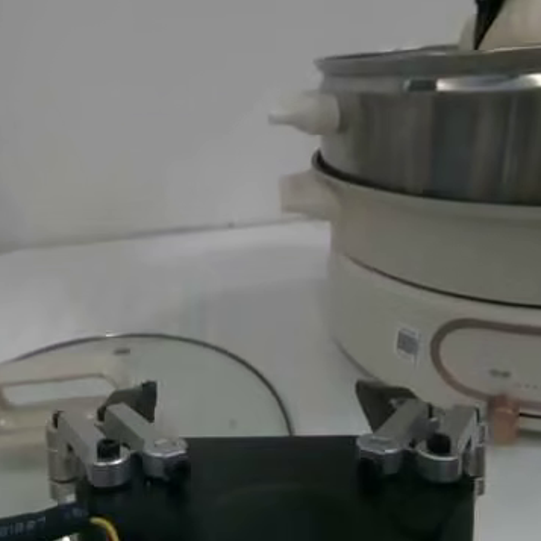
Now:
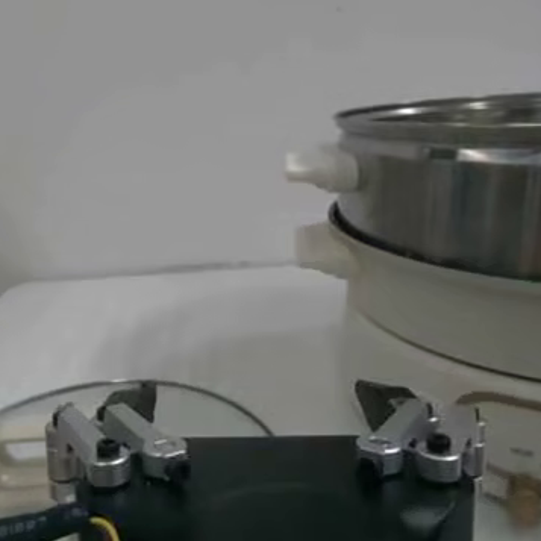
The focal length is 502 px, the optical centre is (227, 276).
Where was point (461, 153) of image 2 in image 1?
[440, 84]
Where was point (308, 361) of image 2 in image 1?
[295, 310]
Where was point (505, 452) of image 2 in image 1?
[482, 375]
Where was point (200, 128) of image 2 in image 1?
[182, 86]
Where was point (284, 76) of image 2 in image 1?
[264, 31]
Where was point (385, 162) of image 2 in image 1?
[366, 100]
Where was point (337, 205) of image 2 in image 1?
[320, 152]
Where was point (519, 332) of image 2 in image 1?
[496, 258]
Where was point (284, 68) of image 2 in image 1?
[264, 23]
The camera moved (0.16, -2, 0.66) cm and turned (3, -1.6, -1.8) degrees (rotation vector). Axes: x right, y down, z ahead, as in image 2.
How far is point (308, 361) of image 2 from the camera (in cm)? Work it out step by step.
Same point in image 1: (295, 310)
Lens distortion: small
Corrected for the turn = (295, 310) rotated by (-3, 1.6, 1.8) degrees = (308, 339)
Shift in y = 339 − 361 = -22 px
Pixels from centre = 339 − 276 = 63 px
Depth = (focal length × move down − pixels from centre × move ahead) ÷ shift = (502 × (-2) − 63 × 0.66) ÷ (-22) = (-1004 − 41.58) ÷ (-22) = -1045.58 ÷ (-22) = 47.5 cm
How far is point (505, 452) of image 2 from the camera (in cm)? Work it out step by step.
Same point in image 1: (482, 375)
Lens distortion: small
Corrected for the turn = (482, 375) rotated by (-3, 1.6, 1.8) degrees = (499, 413)
Shift in y = 413 − 452 = -39 px
Pixels from centre = 413 − 276 = 137 px
Depth = (focal length × move down − pixels from centre × move ahead) ÷ shift = (502 × (-2) − 137 × 0.66) ÷ (-39) = (-1004 − 90.42) ÷ (-39) = -1094.42 ÷ (-39) = 28.1 cm
